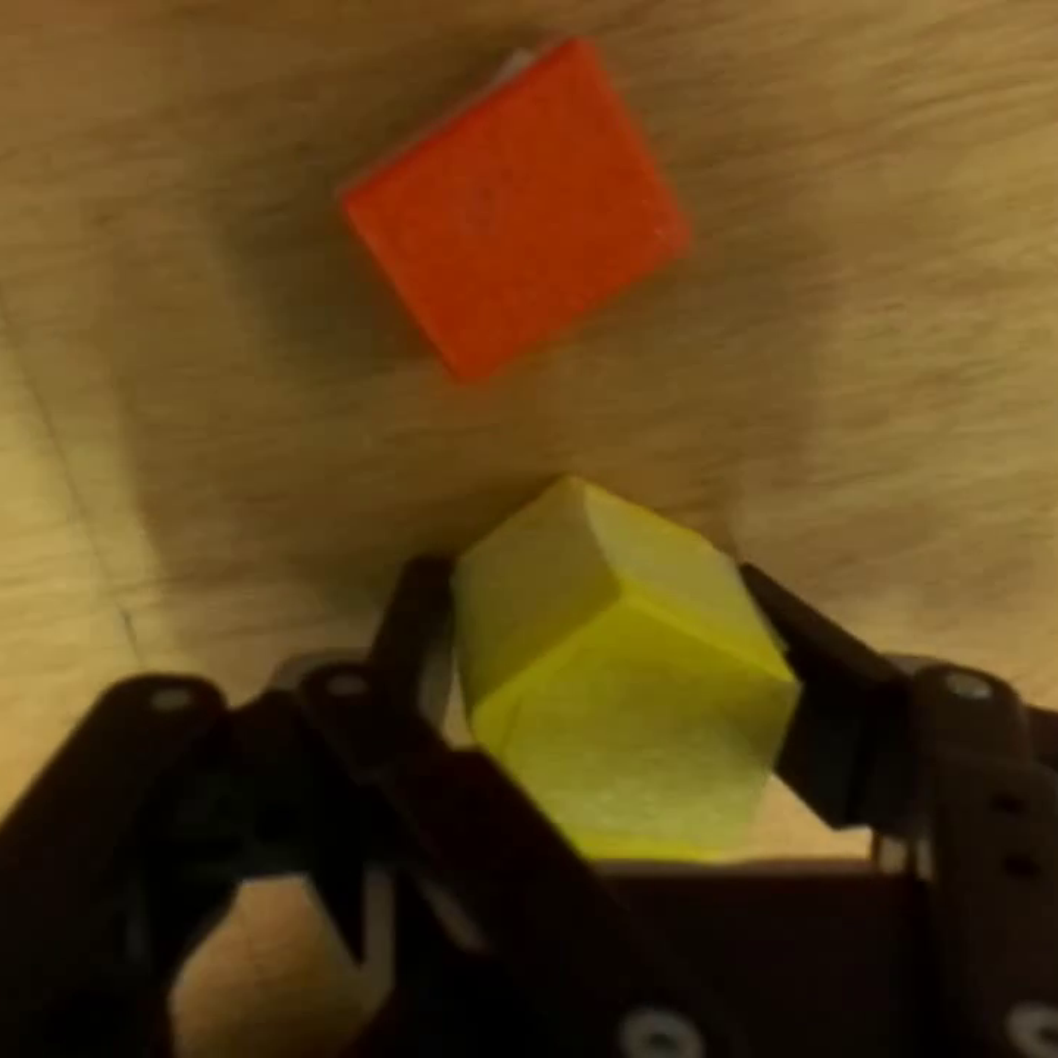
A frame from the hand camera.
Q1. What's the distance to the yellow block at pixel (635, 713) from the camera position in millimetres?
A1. 128

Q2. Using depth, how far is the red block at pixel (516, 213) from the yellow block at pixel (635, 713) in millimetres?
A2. 60

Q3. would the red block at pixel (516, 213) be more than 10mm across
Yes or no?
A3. yes

